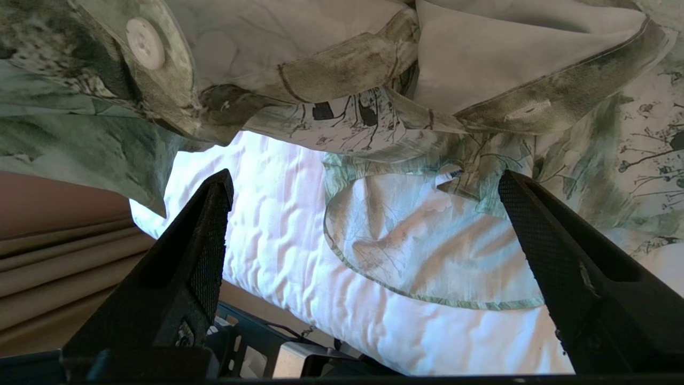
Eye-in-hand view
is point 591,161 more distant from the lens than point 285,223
No

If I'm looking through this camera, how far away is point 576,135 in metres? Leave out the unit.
0.307

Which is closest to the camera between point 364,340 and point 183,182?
point 364,340

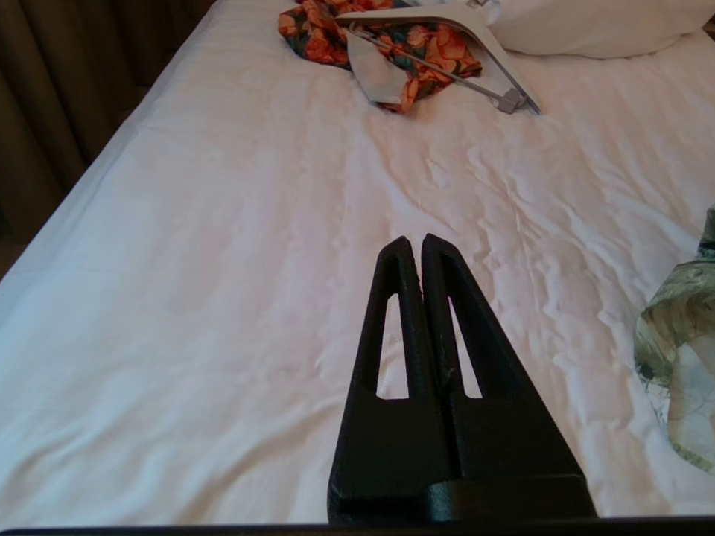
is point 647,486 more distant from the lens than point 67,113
No

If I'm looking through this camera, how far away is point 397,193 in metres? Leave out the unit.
0.649

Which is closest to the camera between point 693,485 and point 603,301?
point 693,485

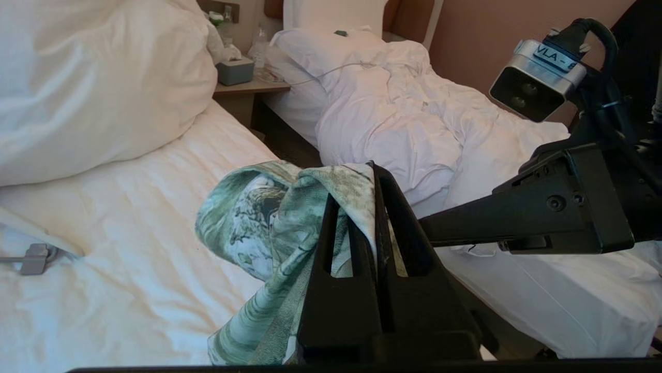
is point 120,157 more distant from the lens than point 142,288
Yes

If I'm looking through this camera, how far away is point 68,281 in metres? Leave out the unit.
0.514

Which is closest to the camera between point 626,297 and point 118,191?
point 118,191

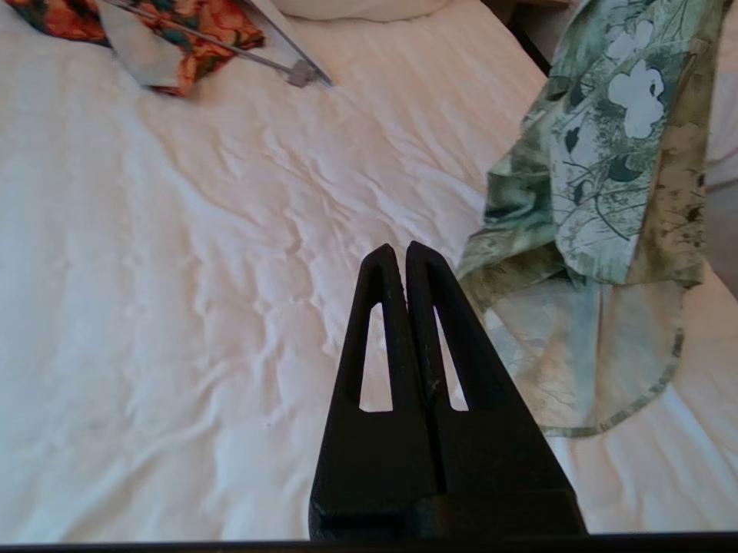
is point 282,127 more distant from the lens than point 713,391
Yes

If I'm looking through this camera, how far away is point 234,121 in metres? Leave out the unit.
0.716

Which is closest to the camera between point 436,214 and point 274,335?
point 274,335

